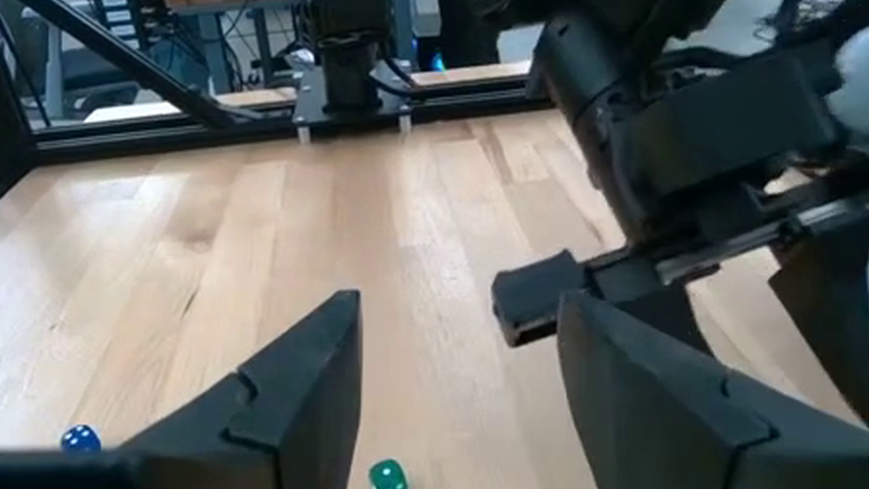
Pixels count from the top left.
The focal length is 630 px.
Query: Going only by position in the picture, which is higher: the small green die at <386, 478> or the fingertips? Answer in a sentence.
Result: The fingertips are higher in the picture.
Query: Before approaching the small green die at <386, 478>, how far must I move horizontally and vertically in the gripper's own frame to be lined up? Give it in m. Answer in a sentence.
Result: In the gripper frame, pointing the fingers straight at the small green die at <386, 478> calls for a shift of 0.020 m left and 0.150 m down.
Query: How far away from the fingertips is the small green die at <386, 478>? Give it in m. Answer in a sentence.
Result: The small green die at <386, 478> sits 0.194 m from the gripper's fingertips.
